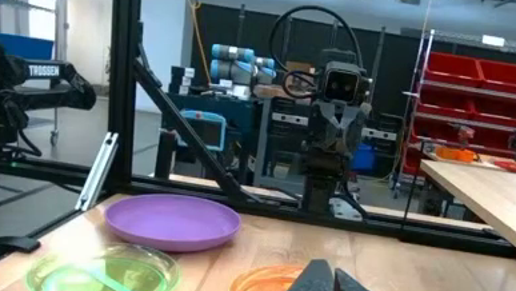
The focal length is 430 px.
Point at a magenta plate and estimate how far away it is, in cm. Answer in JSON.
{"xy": [172, 223], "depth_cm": 64.7}
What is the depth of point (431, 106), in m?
3.946
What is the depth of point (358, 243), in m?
0.694
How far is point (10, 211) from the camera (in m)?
2.743
